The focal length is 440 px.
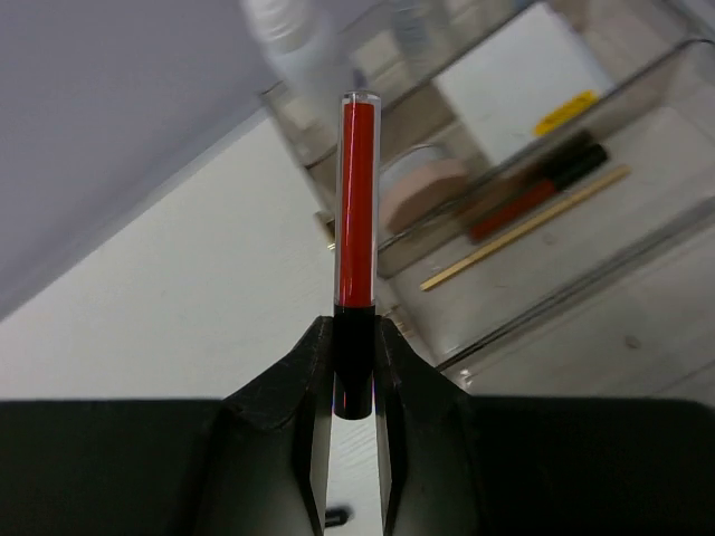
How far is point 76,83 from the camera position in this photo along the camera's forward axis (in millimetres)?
332

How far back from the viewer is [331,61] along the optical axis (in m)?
0.251

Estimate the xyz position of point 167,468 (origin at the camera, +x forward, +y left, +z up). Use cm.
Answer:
(3.1, 1.3, -1.5)

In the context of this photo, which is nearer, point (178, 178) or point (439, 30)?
point (439, 30)

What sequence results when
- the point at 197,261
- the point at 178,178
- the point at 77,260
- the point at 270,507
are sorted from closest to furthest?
the point at 270,507 < the point at 197,261 < the point at 178,178 < the point at 77,260

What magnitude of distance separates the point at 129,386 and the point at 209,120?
0.260 meters

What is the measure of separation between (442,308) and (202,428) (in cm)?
28.6

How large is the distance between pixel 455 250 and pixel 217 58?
25.3 cm

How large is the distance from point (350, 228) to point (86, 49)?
1.001 ft

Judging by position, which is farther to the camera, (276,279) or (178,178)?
(178,178)

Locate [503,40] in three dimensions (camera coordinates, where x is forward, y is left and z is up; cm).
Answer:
(26.7, -9.2, 13.8)

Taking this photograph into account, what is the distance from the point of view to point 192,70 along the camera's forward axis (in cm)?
36.7

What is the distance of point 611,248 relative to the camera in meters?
0.279

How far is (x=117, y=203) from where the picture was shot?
45.9 cm

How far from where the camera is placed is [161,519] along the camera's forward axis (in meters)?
0.030

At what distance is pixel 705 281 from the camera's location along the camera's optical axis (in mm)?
257

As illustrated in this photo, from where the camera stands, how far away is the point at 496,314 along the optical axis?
0.975 feet

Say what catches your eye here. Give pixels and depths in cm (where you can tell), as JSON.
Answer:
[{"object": "clear bottle", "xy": [285, 34]}, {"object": "red tube", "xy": [358, 201], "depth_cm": 12.4}, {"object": "tan pencil", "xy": [525, 229], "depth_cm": 29.7}, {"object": "pink compact", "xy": [423, 184], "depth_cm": 26.5}, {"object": "clear organizer", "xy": [626, 257]}]
